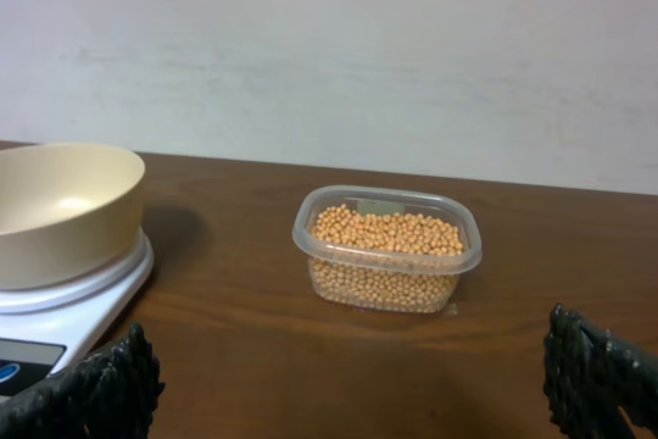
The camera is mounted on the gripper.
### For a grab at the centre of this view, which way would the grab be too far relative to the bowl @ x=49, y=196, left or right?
right

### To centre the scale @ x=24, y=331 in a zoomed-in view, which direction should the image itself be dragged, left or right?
right

